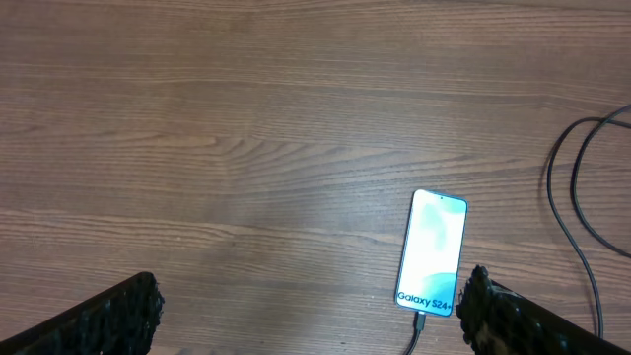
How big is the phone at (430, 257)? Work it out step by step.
Real size ~ 15.6 cm
Opposite edges: (422, 310), (442, 194)
Size in pixels = sqrt((442 - 422)**2 + (310 - 194)**2) = 118 px
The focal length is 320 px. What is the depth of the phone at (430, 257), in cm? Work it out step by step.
Depth = focal length * real size / size in pixels = 320 * 15.6 / 118 = 42.3 cm
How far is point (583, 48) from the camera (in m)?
0.499
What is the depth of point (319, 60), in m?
0.489
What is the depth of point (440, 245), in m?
0.432
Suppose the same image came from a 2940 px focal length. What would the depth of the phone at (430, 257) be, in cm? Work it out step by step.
Depth = focal length * real size / size in pixels = 2940 * 15.6 / 118 = 388.7 cm
